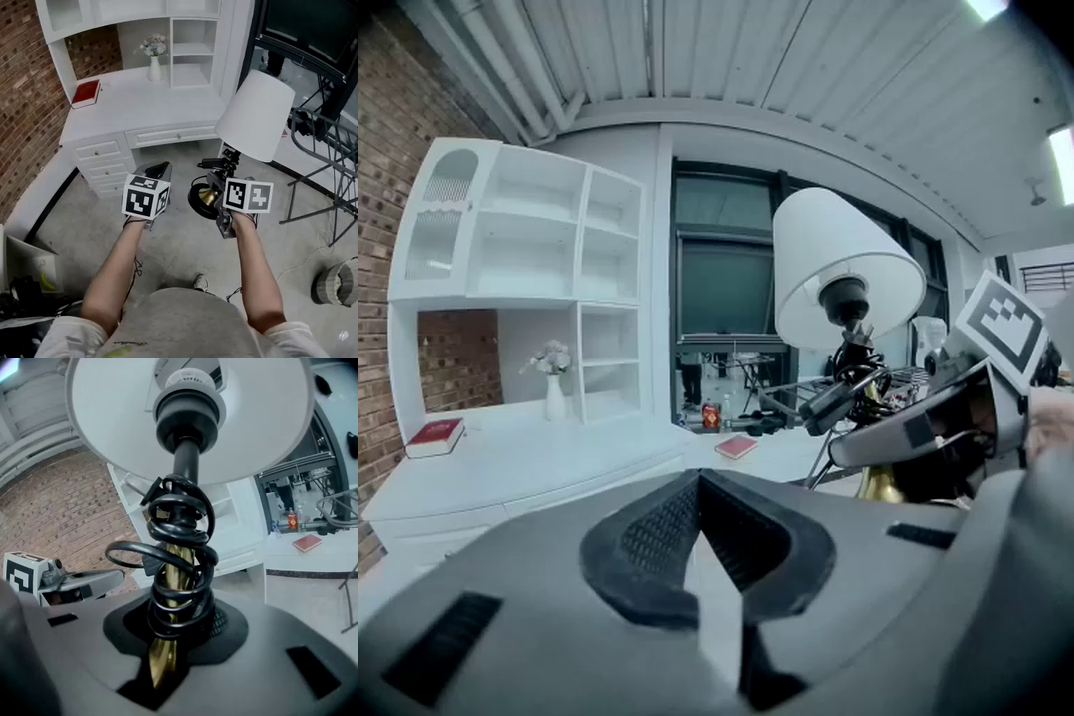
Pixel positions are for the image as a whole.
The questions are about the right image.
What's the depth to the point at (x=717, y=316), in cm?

Roughly 156.2 centimetres from the viewpoint.

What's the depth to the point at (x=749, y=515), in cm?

Roughly 6.7 centimetres from the viewpoint.

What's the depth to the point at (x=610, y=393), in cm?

Roughly 102.5 centimetres from the viewpoint.

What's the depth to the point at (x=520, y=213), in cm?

Roughly 48.1 centimetres from the viewpoint.

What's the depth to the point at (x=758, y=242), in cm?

Roughly 151.8 centimetres from the viewpoint.

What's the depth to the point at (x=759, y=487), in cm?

Roughly 8.5 centimetres from the viewpoint.

